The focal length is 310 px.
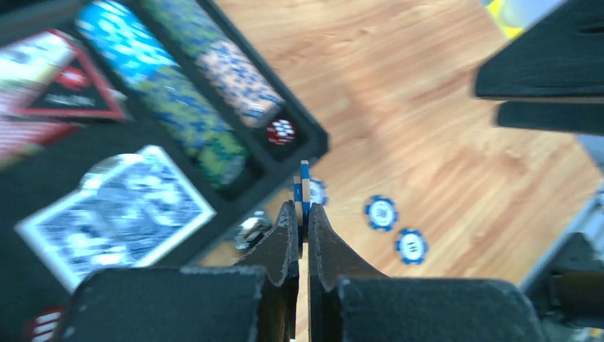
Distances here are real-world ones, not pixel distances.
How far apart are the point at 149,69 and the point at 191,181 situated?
8.7 cm

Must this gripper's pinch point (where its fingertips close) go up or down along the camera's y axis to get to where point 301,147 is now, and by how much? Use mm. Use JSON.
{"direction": "up", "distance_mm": 41}

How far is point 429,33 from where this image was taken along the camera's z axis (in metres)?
0.442

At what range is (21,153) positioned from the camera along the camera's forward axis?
0.193m

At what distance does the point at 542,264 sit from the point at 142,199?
18.08 inches

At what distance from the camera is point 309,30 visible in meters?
0.369

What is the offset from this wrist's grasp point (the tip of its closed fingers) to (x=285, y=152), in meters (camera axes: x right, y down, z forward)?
(-0.017, -0.036, 0.118)

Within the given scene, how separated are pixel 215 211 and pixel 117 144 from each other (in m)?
0.082

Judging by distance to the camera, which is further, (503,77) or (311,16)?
(311,16)

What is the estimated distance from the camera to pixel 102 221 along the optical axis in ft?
0.627

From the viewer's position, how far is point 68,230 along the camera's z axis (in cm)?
18.6

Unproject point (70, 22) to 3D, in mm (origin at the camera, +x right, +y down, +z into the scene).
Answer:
(-174, -112, 224)

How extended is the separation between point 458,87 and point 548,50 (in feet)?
1.141

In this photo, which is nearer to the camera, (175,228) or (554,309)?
(175,228)

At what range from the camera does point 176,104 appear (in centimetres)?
22.0

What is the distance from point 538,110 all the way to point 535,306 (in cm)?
29.4

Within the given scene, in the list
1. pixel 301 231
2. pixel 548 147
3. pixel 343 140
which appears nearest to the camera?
pixel 301 231

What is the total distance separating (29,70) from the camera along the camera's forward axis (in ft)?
0.663

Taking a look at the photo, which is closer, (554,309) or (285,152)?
(285,152)

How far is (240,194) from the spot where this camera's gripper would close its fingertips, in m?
0.101

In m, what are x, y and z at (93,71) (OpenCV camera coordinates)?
(-0.147, -0.070, 0.209)

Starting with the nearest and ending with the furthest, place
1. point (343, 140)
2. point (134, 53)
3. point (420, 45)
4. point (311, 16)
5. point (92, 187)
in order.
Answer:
1. point (92, 187)
2. point (134, 53)
3. point (343, 140)
4. point (311, 16)
5. point (420, 45)

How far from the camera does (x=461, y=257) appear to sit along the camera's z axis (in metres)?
0.350

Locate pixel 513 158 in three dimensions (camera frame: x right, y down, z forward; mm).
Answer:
(287, -22, 426)

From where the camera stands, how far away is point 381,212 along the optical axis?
32.9 centimetres

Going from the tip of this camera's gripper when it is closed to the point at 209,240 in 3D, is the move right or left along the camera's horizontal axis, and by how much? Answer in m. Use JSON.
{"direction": "left", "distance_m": 0.068}

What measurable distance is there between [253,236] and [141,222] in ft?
0.255
